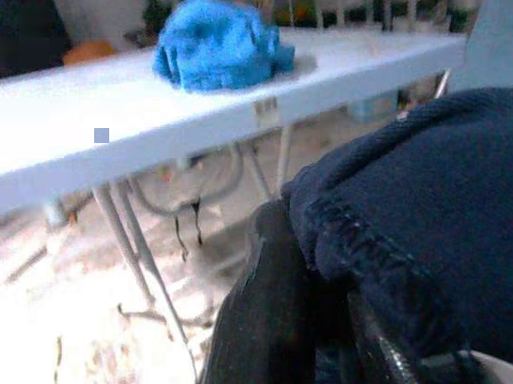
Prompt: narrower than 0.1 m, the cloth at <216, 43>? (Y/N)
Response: N.

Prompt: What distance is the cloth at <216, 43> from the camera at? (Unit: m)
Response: 0.478

